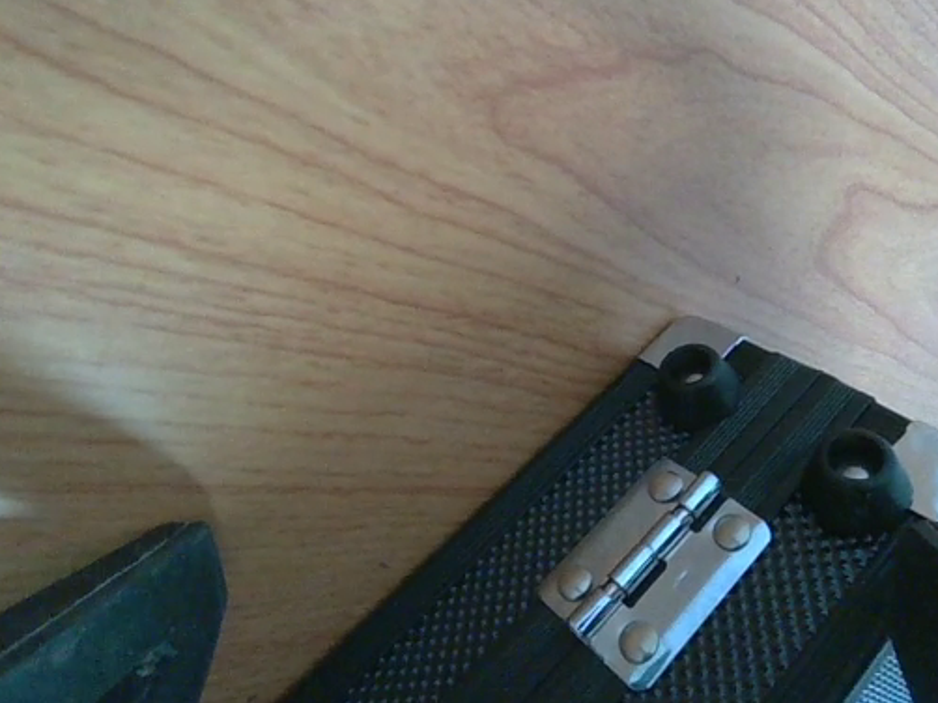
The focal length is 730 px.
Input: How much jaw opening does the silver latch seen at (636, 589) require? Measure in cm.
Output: Roughly 2.8 cm.
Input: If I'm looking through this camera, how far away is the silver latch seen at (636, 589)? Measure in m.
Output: Maybe 0.105 m.
